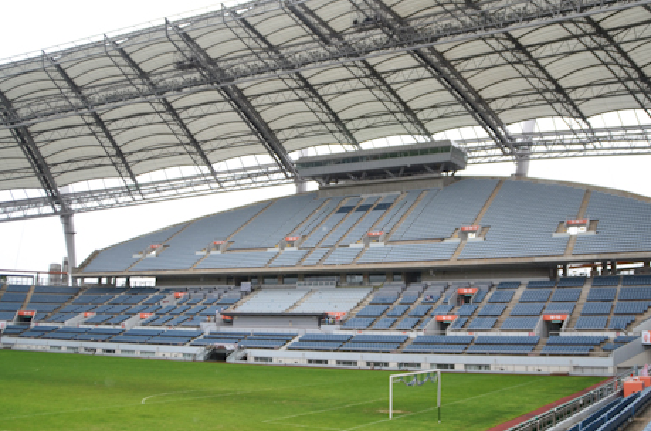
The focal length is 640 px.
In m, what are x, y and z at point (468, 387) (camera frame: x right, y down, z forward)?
(7.15, 8.57, 32.03)

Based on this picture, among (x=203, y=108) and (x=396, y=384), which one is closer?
(x=396, y=384)

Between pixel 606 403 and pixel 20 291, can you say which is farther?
pixel 20 291

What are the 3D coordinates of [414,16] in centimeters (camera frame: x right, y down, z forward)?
(561, -1252, 3963)

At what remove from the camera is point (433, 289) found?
51.7 m

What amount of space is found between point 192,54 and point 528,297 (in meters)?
29.4

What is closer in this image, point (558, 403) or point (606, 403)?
point (606, 403)

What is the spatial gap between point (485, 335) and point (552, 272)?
10700 millimetres

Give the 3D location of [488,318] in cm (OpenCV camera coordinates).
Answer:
(1130, 711, 4423)

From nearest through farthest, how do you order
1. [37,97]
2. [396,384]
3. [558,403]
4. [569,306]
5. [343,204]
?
[558,403] < [396,384] < [569,306] < [37,97] < [343,204]

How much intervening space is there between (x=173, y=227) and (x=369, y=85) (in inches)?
1362

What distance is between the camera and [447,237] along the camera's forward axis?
53.4 m

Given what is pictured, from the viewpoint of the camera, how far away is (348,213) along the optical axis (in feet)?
207

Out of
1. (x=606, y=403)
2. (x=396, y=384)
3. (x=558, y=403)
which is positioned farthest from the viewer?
(x=396, y=384)

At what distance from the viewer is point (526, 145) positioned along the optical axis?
51.5 m

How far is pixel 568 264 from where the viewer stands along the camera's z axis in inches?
1946

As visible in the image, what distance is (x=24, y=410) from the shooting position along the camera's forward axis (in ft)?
85.3

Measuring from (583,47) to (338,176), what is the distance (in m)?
29.7

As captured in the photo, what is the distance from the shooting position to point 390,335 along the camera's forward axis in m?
46.0

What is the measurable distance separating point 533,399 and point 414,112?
30.5m

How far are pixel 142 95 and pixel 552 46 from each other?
28050 mm

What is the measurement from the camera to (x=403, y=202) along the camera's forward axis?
2422 inches

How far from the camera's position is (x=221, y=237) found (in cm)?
6792
